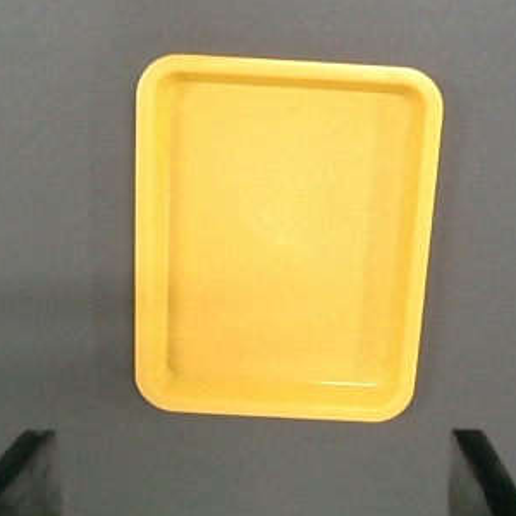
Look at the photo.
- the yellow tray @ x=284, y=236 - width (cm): 26.9
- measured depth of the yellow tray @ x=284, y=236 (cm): 63.1
